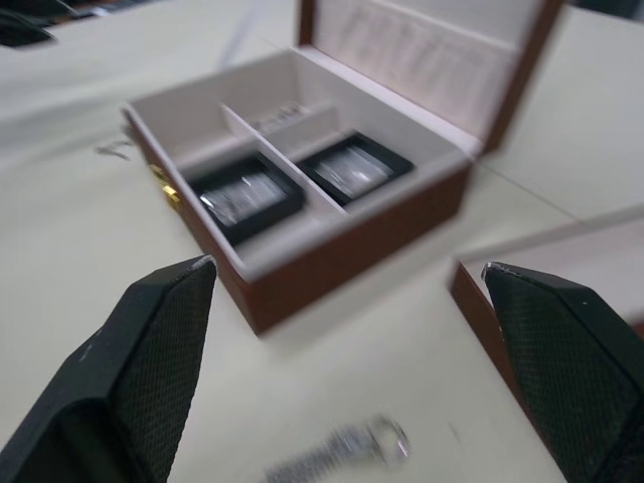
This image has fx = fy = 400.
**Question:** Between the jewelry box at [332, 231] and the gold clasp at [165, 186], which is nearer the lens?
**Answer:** The jewelry box, it seems.

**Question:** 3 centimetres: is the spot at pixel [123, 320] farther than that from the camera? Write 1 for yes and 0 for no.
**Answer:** 1

